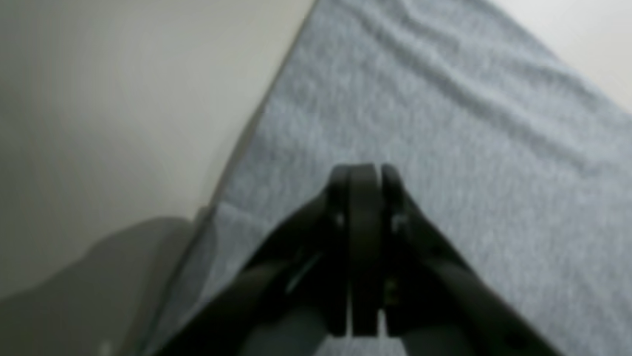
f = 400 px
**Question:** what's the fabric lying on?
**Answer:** a pale, smooth surface

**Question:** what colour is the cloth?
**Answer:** greyish blue

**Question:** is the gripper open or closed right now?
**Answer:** it looks closed, with its fingers together.

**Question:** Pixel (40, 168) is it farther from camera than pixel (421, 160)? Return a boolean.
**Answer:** False

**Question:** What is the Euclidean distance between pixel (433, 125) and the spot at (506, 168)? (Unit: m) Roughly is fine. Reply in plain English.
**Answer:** The distance is about 0.06 meters.

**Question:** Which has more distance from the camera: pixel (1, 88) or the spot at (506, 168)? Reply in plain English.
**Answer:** It's the spot at (506, 168).

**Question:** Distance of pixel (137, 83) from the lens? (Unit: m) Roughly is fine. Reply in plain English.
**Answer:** Roughly 0.20 meters.

